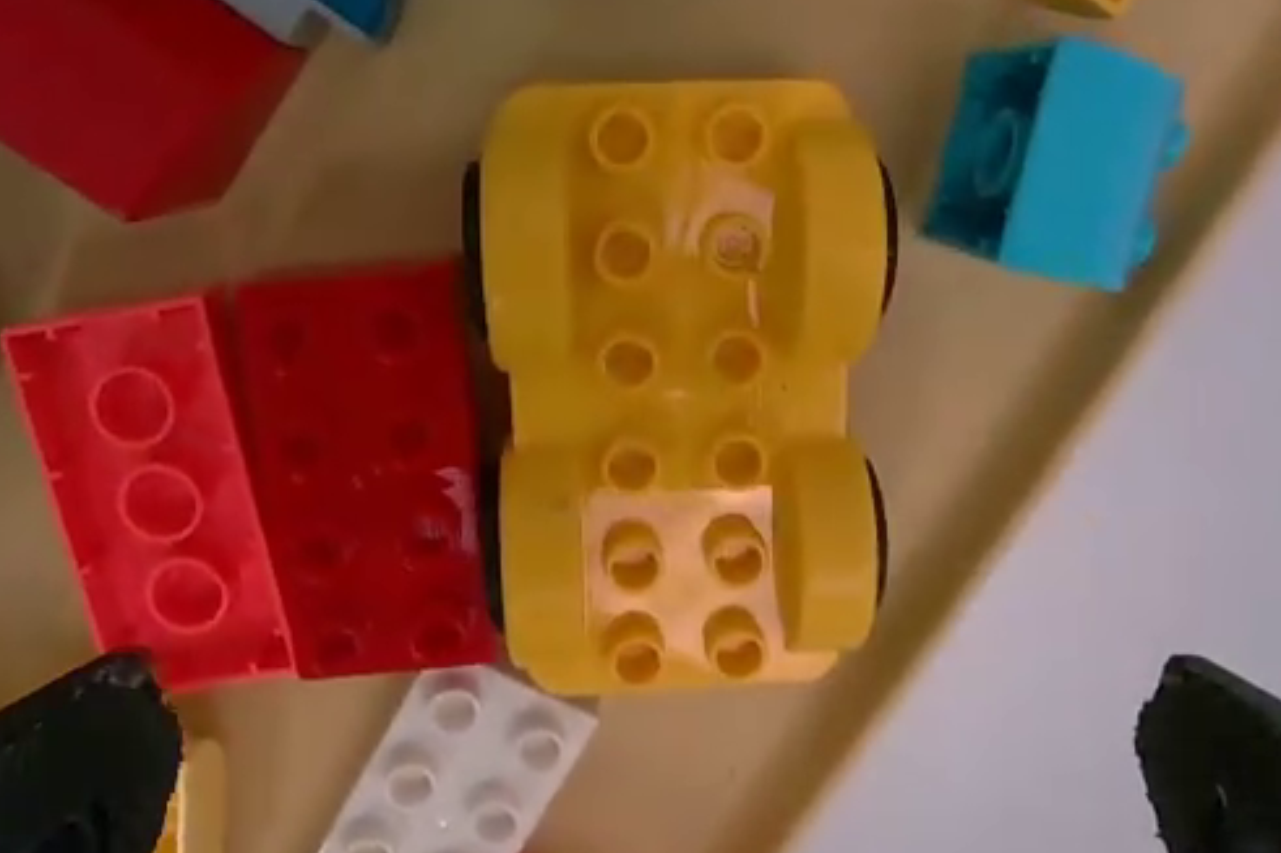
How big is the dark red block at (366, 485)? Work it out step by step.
Physical span ≈ 6.4 cm
Endpoints: (342, 271), (388, 670)
Apparent span = sqrt((388 - 342)^2 + (670 - 271)^2) = 402 px
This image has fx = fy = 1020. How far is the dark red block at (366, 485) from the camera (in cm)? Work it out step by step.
Depth = focal length * physical span / apparent span = 1020 * 6.4 / 402 = 16.2 cm
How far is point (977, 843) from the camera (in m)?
0.202
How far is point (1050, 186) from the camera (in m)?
0.141
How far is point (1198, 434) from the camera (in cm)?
18.5
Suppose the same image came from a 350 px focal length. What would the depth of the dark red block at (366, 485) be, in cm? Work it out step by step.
Depth = focal length * physical span / apparent span = 350 * 6.4 / 402 = 5.6 cm
